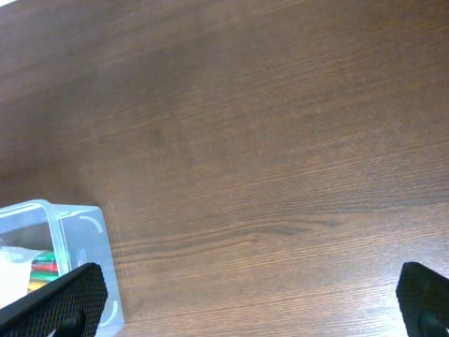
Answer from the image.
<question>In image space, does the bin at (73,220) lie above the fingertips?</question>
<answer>Yes.</answer>
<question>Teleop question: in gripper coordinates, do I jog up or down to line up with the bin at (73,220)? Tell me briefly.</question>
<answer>Move down.</answer>
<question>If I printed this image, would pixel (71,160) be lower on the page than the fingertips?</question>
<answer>No.</answer>
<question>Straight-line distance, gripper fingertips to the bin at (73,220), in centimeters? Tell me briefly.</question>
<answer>Around 31.3 cm, I'd say.</answer>
